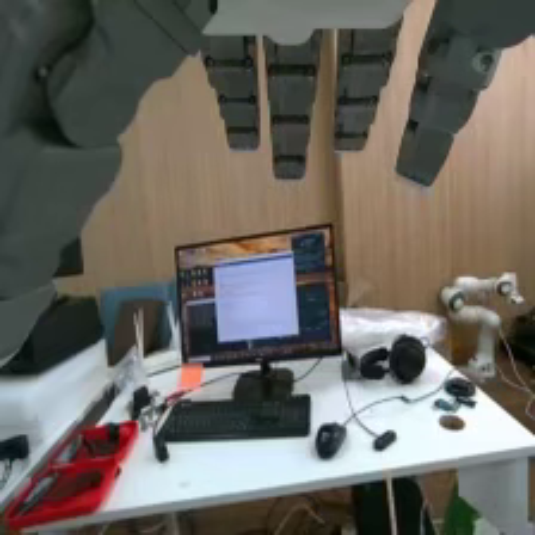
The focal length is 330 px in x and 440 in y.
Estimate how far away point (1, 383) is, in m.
1.008
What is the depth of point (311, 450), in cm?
80.2
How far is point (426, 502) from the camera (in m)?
1.026
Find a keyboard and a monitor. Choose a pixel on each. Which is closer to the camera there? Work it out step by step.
Keyboard: pixel (237, 419), depth ≈ 93.6 cm
Monitor: pixel (256, 299), depth ≈ 107.1 cm
Depths: 93.6 < 107.1
Closer: keyboard
